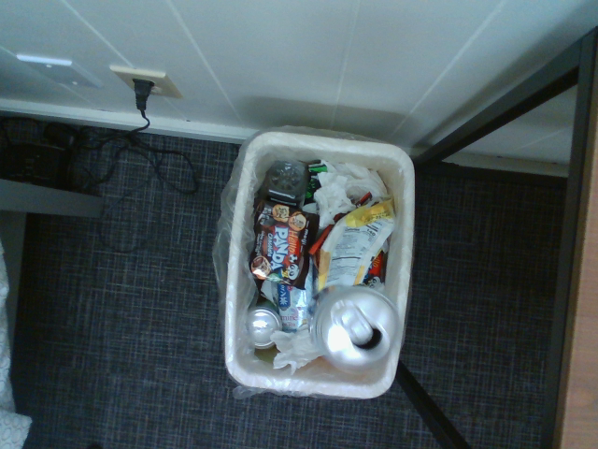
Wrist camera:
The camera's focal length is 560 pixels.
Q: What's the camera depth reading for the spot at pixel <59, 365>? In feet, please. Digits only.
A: 4.1
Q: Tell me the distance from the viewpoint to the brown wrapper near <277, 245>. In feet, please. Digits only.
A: 3.0
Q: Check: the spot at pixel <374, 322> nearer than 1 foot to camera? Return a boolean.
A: False
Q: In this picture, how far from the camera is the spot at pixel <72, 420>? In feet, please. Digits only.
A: 4.1
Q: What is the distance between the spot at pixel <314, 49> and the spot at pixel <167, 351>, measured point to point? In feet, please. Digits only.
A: 2.7
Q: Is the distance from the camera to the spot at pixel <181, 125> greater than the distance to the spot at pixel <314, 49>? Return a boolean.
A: True
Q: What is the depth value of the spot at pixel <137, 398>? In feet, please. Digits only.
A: 4.1
